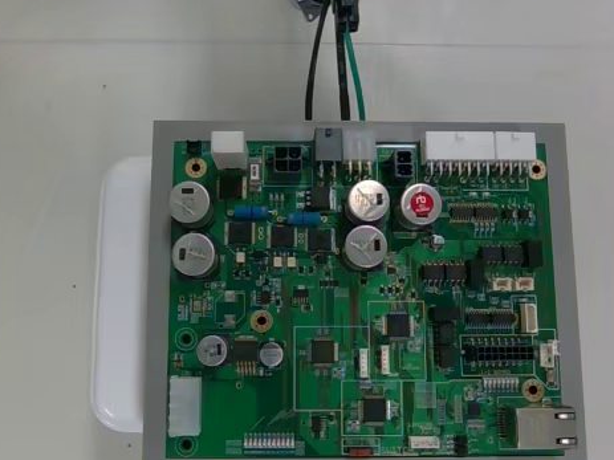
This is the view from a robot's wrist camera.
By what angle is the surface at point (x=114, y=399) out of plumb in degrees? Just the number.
71
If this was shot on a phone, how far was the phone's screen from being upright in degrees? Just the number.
79
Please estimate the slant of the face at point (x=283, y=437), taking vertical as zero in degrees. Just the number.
89
